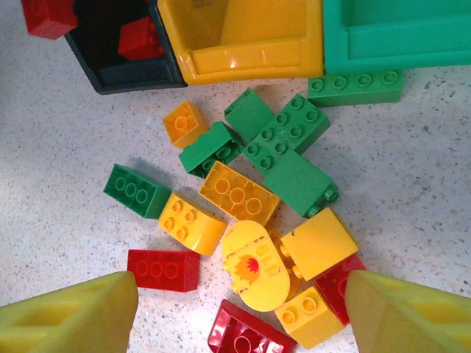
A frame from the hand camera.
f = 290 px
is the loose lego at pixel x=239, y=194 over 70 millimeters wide No.
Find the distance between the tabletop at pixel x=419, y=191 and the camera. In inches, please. Around 7.5 inches.
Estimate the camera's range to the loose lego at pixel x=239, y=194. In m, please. Around 0.228 meters.
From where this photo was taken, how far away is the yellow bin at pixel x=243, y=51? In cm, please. Around 22.0 centimeters.
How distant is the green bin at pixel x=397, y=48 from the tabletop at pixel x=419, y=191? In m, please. Around 0.093 meters.
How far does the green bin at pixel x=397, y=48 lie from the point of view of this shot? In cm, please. Around 17.7 centimeters.
